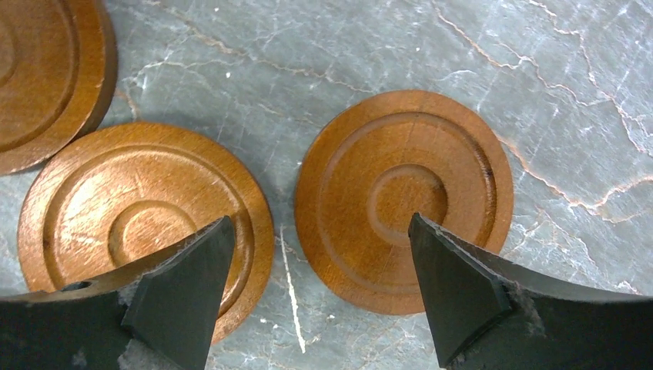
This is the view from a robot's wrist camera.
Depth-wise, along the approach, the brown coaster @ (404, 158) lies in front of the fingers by three centimetres.
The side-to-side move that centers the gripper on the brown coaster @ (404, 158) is four centimetres to the right.
